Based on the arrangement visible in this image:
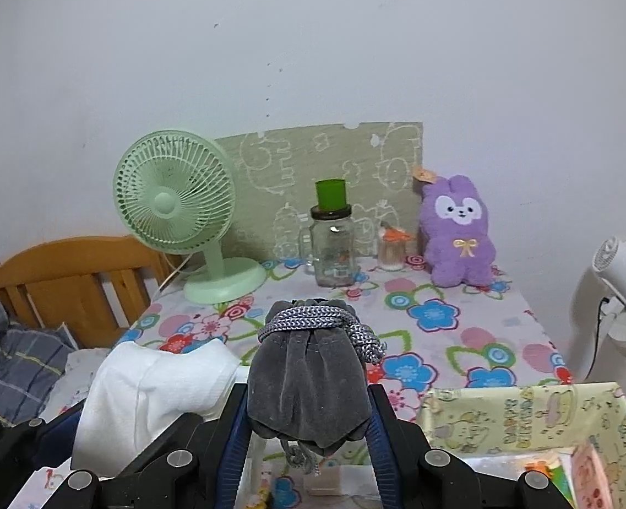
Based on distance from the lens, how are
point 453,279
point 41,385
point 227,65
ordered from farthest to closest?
point 41,385 > point 227,65 > point 453,279

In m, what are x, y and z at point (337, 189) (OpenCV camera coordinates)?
(0.041, -0.110, 0.561)

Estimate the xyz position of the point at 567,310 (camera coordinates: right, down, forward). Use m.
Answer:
(0.683, 0.120, 0.712)

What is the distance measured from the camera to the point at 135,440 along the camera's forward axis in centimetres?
11.1

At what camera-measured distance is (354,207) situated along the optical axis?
70.1cm

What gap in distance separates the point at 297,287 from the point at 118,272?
51.2 centimetres

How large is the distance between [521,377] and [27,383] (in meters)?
1.12

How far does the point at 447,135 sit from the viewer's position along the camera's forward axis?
61.6 cm

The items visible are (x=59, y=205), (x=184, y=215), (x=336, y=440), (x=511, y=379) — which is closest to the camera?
(x=336, y=440)

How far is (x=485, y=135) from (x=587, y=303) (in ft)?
1.77

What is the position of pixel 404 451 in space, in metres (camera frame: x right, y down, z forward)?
(0.024, 0.050, 0.074)

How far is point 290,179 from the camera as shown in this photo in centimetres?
69.4

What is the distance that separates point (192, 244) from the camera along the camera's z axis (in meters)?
0.55

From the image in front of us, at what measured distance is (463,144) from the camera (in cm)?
61.8

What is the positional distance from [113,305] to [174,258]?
0.996 ft

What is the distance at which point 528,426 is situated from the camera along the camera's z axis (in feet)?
0.72

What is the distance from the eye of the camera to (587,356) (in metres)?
0.75

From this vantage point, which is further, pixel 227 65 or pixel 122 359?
pixel 227 65

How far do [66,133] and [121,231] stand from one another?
32.8 cm

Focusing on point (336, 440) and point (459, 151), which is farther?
point (459, 151)

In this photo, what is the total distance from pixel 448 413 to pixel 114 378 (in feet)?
0.78

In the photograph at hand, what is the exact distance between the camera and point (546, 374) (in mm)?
343

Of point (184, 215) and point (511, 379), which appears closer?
point (511, 379)
